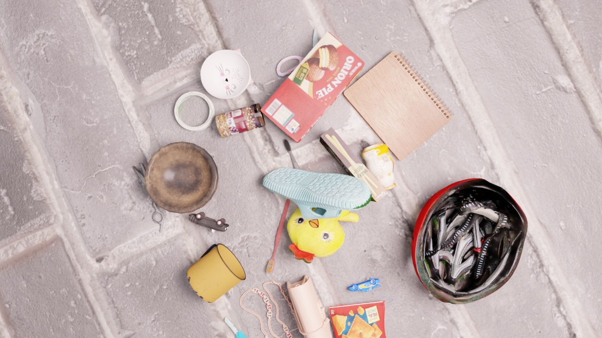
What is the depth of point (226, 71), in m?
0.987
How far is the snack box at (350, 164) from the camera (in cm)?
97.1
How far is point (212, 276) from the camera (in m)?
0.933
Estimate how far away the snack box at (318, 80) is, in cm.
98.7
